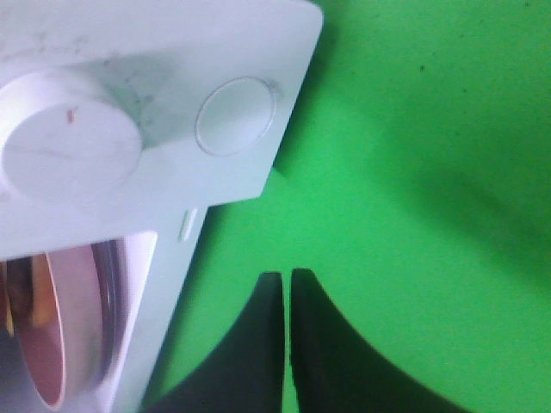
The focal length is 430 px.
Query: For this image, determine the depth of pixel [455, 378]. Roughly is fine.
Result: 6 in
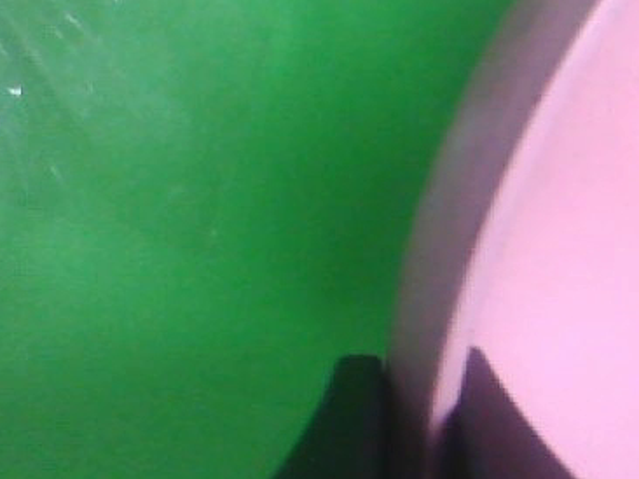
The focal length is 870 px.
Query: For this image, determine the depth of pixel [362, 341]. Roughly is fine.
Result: 9 in
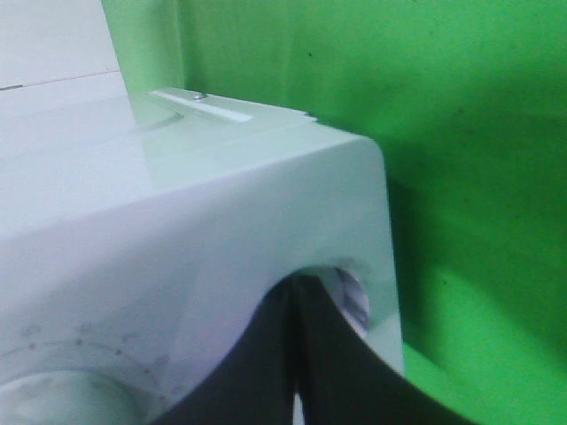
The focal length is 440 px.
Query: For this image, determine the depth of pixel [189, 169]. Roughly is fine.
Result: 4 in
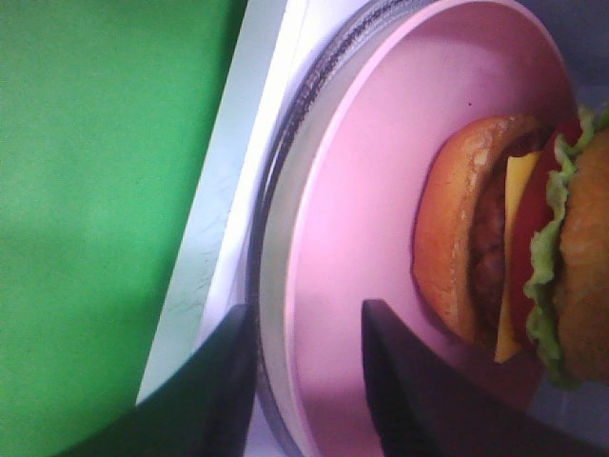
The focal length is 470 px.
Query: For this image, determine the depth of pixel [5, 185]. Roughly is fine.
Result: 6 in
